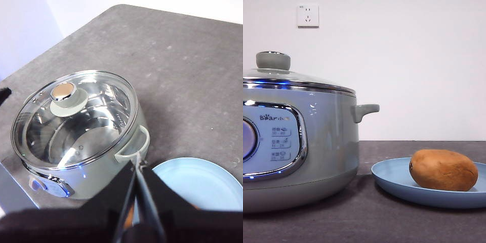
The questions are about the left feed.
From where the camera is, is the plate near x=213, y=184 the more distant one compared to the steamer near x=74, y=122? No
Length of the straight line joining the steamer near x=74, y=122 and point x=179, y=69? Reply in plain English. Measured point to point, the steamer near x=74, y=122 and point x=179, y=69 are 33.4 centimeters apart.
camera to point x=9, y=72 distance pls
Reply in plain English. From the lens, point x=9, y=72 is about 147.6 centimeters away.
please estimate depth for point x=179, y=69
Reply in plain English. From the lens, point x=179, y=69 is about 64.8 centimeters away.
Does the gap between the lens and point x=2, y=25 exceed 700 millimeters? Yes
